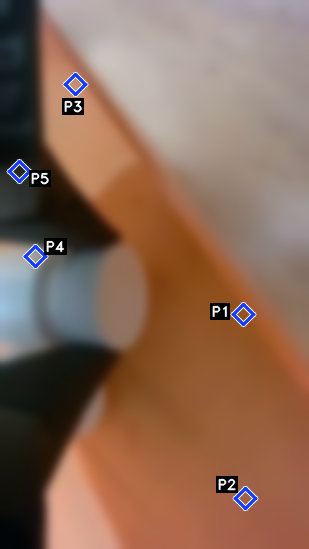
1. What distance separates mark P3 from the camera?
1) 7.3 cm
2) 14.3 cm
2)
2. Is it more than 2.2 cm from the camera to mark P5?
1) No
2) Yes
2)
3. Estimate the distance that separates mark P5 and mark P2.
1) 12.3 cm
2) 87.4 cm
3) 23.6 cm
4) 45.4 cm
1)
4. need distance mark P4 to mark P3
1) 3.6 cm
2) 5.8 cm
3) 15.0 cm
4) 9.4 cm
4)
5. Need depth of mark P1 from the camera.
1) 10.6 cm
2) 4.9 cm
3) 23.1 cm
1)
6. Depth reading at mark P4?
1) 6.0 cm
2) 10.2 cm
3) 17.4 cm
2)
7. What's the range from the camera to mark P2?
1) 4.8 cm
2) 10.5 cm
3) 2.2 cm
2)
